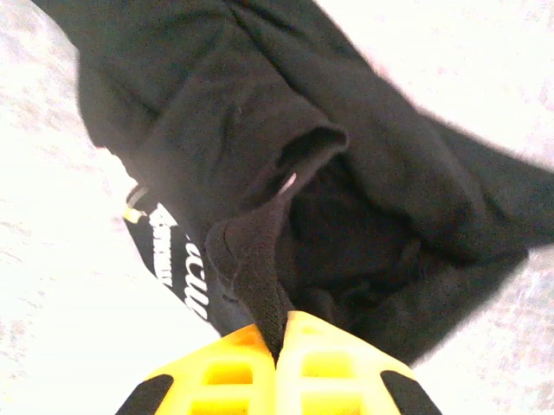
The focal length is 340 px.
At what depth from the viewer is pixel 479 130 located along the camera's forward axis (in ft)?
1.11

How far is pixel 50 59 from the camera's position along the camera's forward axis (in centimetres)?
24.3

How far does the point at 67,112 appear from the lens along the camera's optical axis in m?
0.25

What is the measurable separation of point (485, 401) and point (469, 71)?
0.35 metres

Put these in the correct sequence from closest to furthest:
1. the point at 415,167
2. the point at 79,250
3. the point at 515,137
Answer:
1. the point at 79,250
2. the point at 415,167
3. the point at 515,137

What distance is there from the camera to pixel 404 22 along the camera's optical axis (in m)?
0.31

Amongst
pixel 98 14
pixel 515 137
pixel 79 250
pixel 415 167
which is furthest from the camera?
pixel 515 137

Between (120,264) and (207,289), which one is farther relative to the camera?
(120,264)

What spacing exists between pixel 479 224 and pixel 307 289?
0.16 m

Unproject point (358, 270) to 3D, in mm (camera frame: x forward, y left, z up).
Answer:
(298, -75, -54)

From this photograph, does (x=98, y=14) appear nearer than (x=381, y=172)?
Yes

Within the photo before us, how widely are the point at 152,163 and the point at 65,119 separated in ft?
0.24

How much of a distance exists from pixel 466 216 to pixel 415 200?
0.161 feet

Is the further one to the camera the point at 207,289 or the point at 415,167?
the point at 415,167

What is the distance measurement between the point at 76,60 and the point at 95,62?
0.056ft

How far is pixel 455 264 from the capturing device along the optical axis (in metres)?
0.32

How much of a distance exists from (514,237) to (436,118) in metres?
0.13

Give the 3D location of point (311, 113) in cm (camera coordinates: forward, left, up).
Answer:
(25.9, -2.9, 7.2)

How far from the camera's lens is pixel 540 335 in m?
0.38

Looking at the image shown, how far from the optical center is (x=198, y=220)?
0.24m

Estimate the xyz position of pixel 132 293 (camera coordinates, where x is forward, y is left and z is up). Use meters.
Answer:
(0.270, 0.112, -0.068)

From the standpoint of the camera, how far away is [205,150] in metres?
0.25

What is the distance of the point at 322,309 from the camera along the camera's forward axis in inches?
11.26
